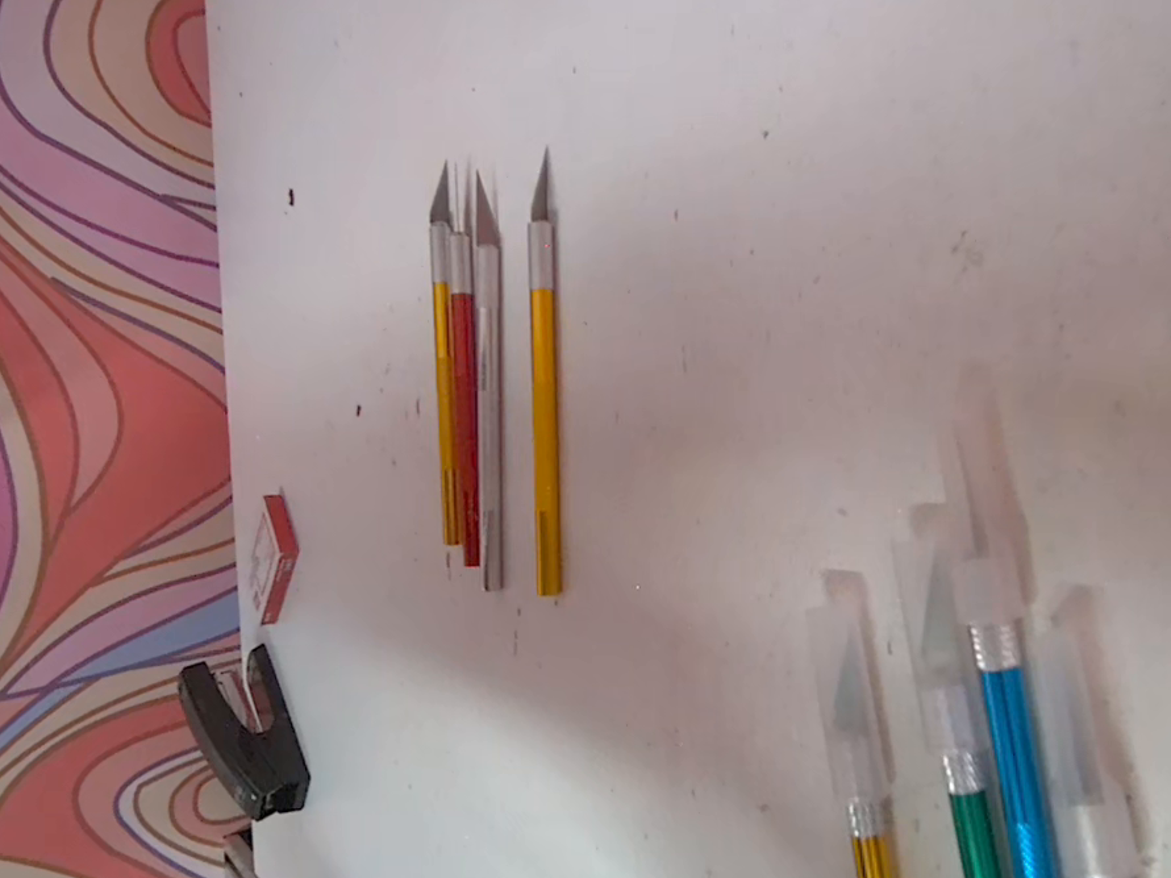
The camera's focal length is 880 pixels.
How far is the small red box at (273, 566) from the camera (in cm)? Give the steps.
Actual size ≈ 7.3 cm
Edge pixels: (273, 494), (273, 621)
Apparent size = 621 - 494 = 127 px
Distance = focal length · actual size / apparent size = 880 · 7.3 / 127 = 50.6 cm
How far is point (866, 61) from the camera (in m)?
0.19
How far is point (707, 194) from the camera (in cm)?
23.2
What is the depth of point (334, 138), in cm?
42.3
